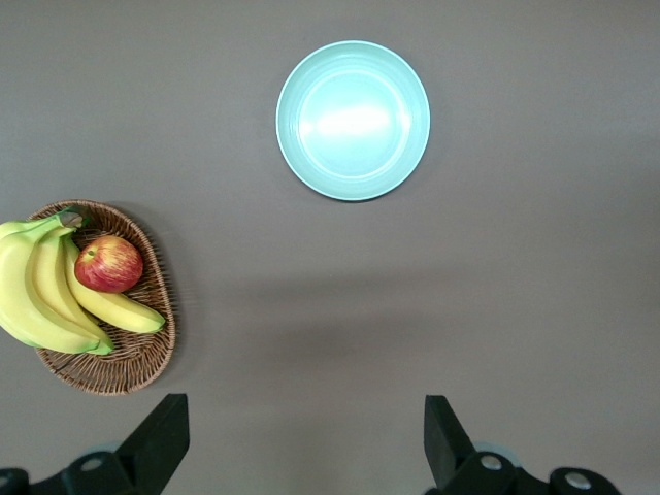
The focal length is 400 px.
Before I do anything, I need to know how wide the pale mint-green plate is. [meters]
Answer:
0.196
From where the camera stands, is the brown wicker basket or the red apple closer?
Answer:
red apple
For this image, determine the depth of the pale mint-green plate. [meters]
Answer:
0.526
